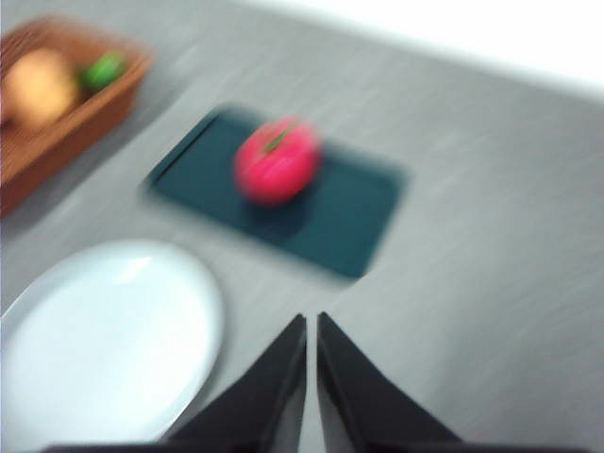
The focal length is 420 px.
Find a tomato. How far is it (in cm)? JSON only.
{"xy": [277, 159], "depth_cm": 42.1}
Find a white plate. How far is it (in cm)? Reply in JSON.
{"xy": [111, 337], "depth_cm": 37.1}
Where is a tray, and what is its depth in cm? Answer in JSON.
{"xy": [332, 226], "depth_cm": 45.2}
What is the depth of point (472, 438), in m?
0.337
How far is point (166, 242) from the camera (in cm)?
43.6
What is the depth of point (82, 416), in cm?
33.2
